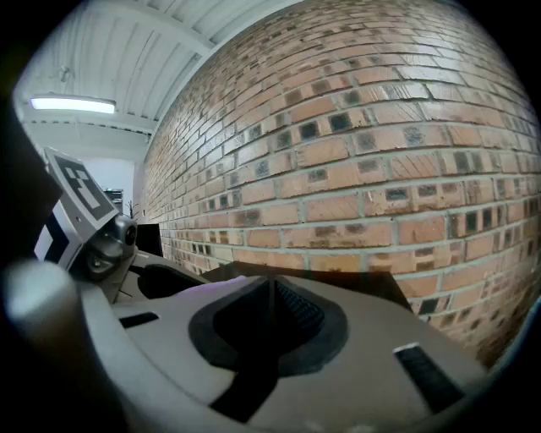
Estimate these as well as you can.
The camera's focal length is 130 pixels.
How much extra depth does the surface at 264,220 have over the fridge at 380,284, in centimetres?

18.1cm

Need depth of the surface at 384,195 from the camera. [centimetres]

19.3cm

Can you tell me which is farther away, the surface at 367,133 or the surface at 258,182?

The surface at 258,182

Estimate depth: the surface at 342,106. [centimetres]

21.4cm

